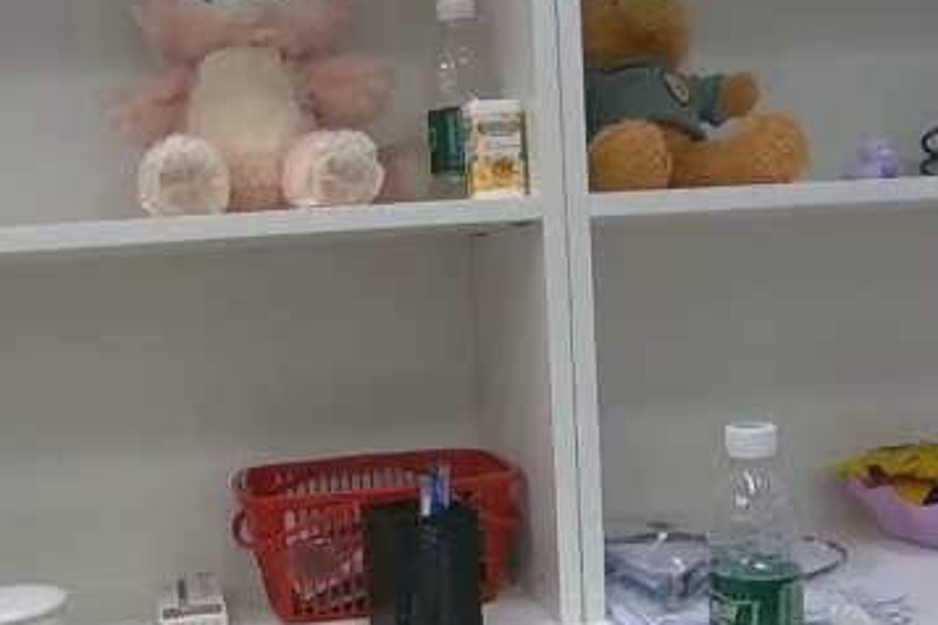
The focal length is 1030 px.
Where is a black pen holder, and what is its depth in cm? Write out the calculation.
Location: (421, 560)
Edges: (365, 581), (478, 577)
Size in pixels = √((478 - 365)² + (581 - 577)²) = 113 px
True size ≈ 8.9 cm
Depth = focal length · true size / size in pixels = 1030 · 8.9 / 113 = 81.1 cm
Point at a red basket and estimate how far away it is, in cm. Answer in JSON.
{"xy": [300, 508], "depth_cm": 85.6}
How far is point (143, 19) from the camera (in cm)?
90.6
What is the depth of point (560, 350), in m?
0.81
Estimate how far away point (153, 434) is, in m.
1.02
